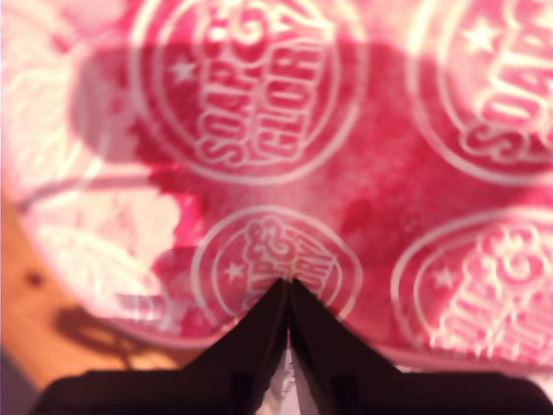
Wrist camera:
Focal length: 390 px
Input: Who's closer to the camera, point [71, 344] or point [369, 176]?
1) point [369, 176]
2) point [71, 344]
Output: 1) point [369, 176]
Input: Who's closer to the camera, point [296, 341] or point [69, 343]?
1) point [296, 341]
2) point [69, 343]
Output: 1) point [296, 341]
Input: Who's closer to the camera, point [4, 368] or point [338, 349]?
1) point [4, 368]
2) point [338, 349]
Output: 2) point [338, 349]
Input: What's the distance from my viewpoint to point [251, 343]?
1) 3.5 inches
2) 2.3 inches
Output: 1) 3.5 inches
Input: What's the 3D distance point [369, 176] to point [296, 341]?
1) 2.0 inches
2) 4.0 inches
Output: 1) 2.0 inches
